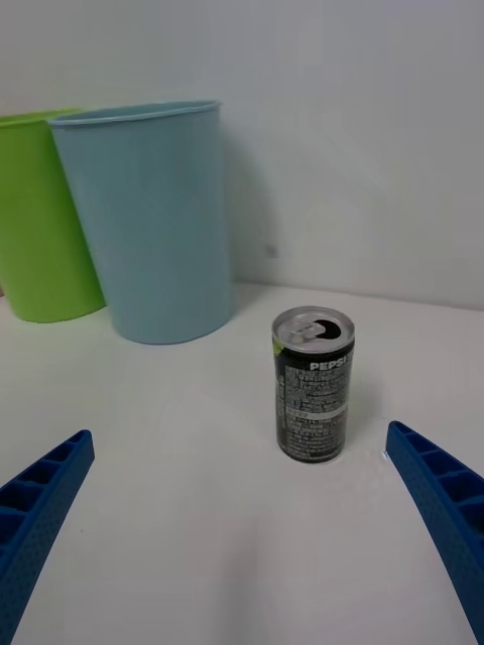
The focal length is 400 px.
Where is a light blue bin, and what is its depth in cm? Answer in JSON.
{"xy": [150, 203], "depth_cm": 35.8}
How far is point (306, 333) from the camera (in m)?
0.253
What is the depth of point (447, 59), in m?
0.354
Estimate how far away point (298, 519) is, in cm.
25.4
